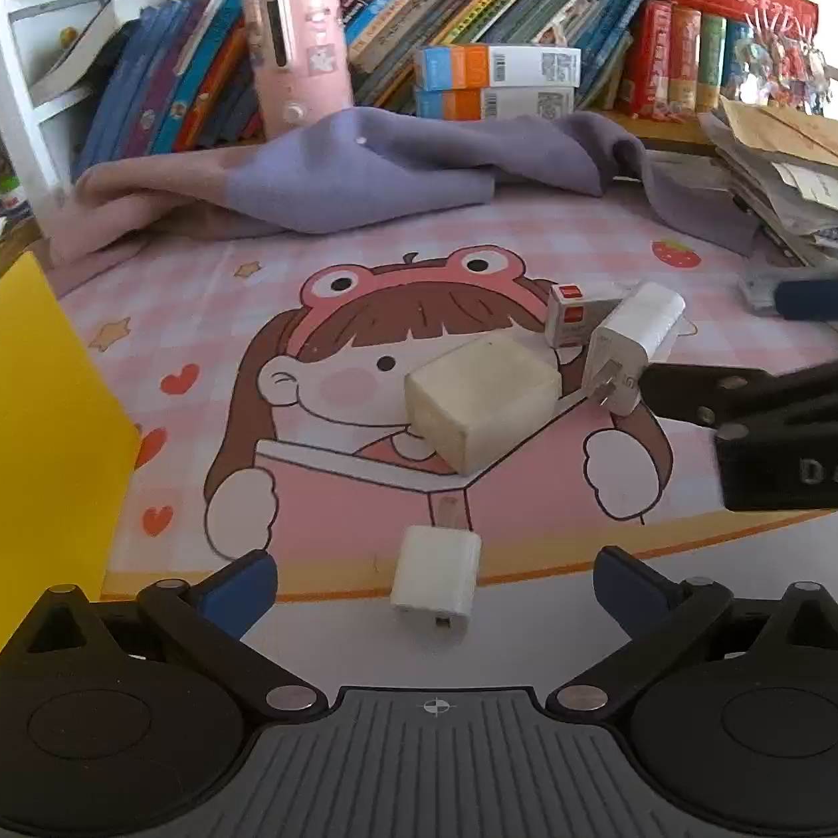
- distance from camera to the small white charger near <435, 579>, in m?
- 0.147 m
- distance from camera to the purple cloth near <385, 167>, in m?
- 0.318 m
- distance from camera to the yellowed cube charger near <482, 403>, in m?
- 0.189 m
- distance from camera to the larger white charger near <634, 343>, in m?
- 0.186 m
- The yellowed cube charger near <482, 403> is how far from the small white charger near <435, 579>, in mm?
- 72 mm
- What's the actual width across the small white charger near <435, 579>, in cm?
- 2.5 cm
